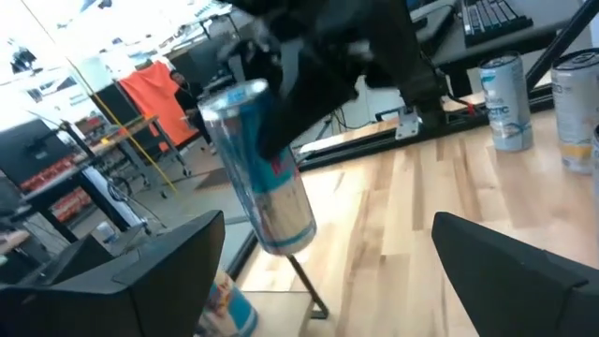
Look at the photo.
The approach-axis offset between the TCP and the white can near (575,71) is 27.4 cm.
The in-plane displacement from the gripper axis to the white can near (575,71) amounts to 30.8 cm to the right and 4.5 cm up.
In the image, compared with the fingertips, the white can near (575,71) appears higher.
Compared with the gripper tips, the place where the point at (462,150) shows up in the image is higher.
